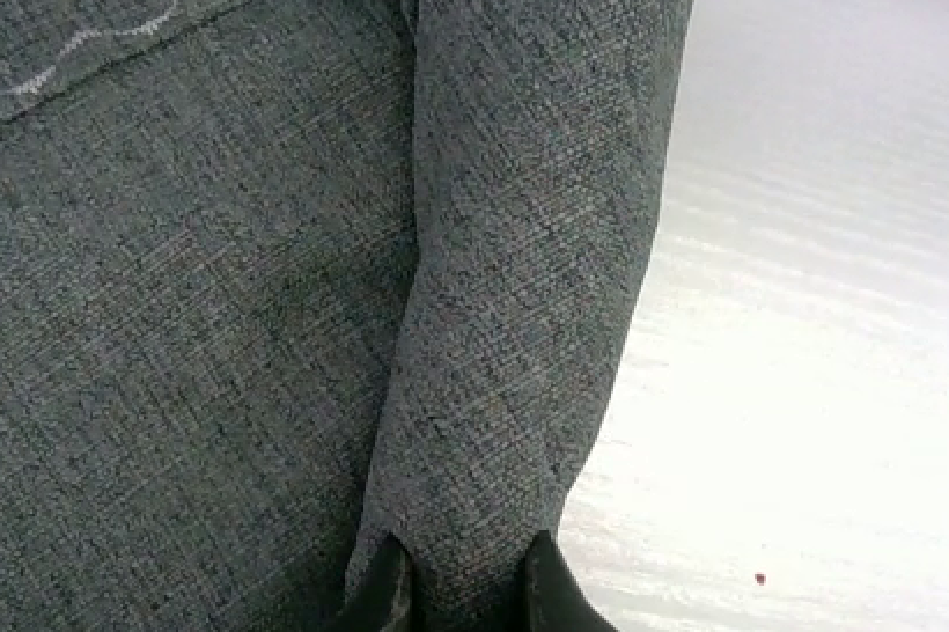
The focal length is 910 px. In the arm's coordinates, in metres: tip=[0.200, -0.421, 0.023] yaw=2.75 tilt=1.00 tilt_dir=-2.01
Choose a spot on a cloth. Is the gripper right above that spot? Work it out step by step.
Cloth: at (190, 253)
Where the gripper would land: (467, 555)
Offset right in the image: about -0.049 m
Offset up in the image: about 0.054 m
Image right, in the arm's axes = (cos(yaw), sin(yaw)) = (cos(2.75), sin(2.75)) = (-0.924, 0.382)
Image up, in the arm's axes = (-sin(yaw), cos(yaw)) = (-0.382, -0.924)
Move = offset right * image right + offset up * image up = -0.049 * (-0.924, 0.382) + 0.054 * (-0.382, -0.924) = (0.025, -0.069) m
New position = tip + move = (0.200, -0.421) + (0.025, -0.069) = (0.225, -0.490) m
Length of the move = sqrt(0.025^2 + (-0.069)^2) = 0.073 m
Lined up (within 0.02 m)? 0.073 >= 0.02, so no
